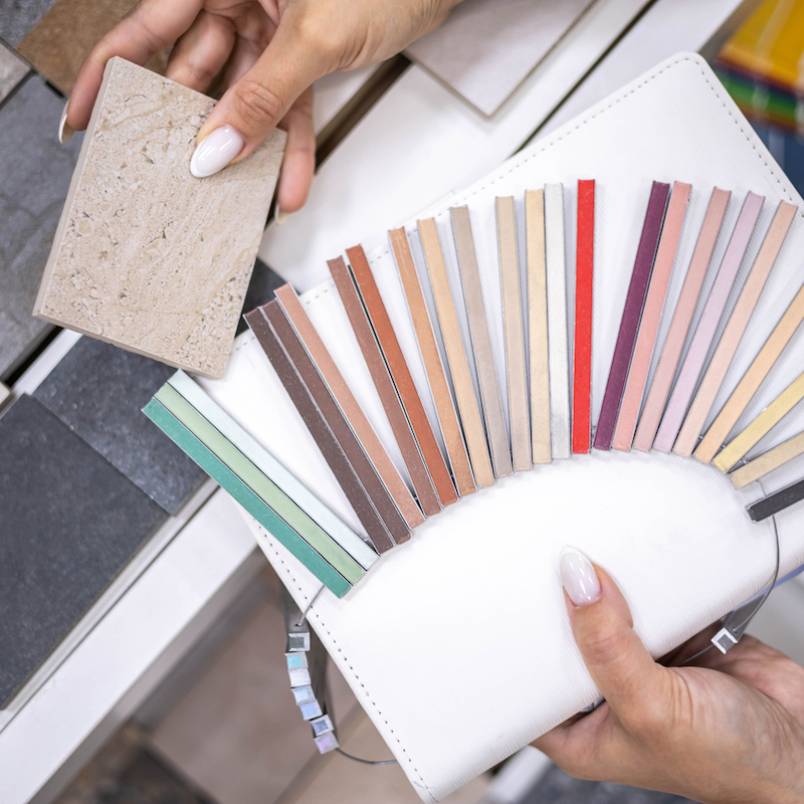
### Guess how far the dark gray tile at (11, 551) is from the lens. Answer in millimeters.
Approximately 268 millimeters.

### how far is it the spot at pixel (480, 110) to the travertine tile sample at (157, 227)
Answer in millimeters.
Approximately 117 millimeters.

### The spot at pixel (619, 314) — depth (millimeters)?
Approximately 249 millimeters.

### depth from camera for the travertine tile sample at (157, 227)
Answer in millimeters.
Approximately 235 millimeters.

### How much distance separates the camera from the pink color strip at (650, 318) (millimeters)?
Approximately 244 millimeters.

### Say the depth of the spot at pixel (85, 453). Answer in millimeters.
Approximately 269 millimeters.

